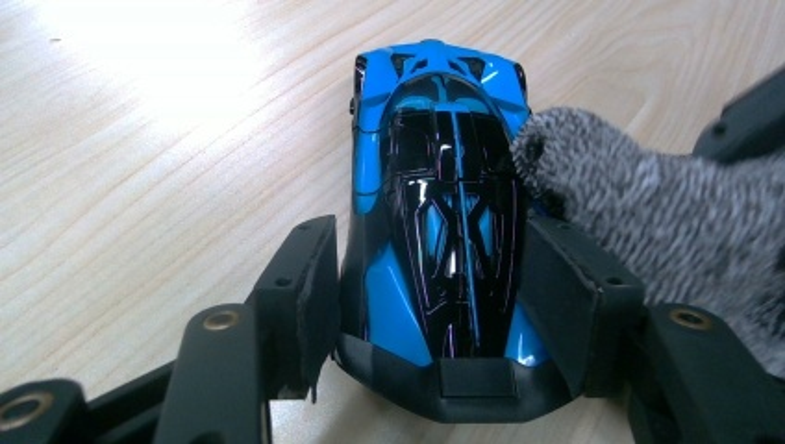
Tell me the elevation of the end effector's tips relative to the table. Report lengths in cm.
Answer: 2.7 centimetres
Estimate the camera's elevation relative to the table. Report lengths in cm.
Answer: 12.8 centimetres
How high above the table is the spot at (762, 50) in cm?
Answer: 0.0 centimetres
